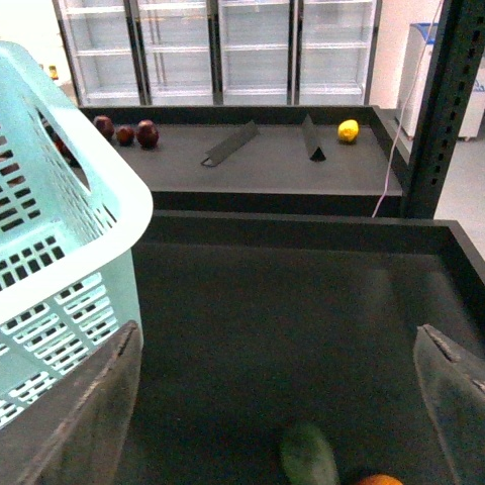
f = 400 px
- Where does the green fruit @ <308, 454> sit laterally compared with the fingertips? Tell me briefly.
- Roughly 2.4 inches to the right.
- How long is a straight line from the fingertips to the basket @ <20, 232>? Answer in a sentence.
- Distance is 16.3 inches.
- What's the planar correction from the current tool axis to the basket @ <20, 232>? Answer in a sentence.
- It's 9.8 inches to the left and 5.2 inches down.
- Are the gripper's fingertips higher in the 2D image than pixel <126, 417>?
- Yes.
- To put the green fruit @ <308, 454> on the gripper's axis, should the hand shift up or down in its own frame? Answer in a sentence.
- Shift down.
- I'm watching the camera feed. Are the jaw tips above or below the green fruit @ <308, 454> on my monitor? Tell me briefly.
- The jaw tips appear above the green fruit @ <308, 454> in the 2D image.
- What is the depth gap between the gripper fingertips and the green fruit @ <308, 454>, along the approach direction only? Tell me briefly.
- Roughly 7.3 inches ahead of the tips.
